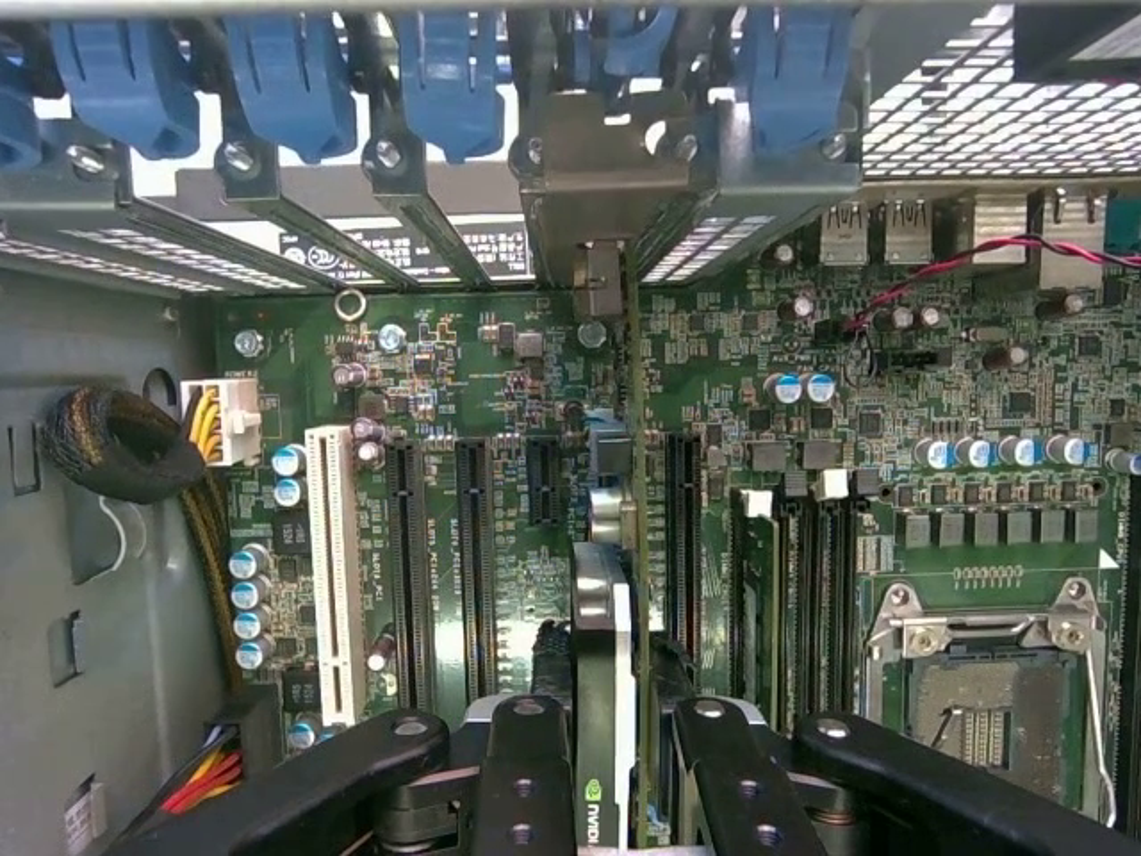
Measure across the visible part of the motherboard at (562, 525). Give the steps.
Physical span: about 27.3 cm
Edge pixels: (230, 515), (1126, 543)
Span in pixels = sqrt((1126 - 230)^2 + (543 - 515)^2) = 896 px
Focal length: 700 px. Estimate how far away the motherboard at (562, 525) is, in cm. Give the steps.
Distance from the camera = focal length * physical span / span in pixels = 700 * 27.3 / 896 = 21.3 cm
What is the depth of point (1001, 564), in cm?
21.4
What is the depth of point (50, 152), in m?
0.092
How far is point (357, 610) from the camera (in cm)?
20.7
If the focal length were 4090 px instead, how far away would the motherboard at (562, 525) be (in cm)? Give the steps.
Distance from the camera = focal length * physical span / span in pixels = 4090 * 27.3 / 896 = 124.6 cm
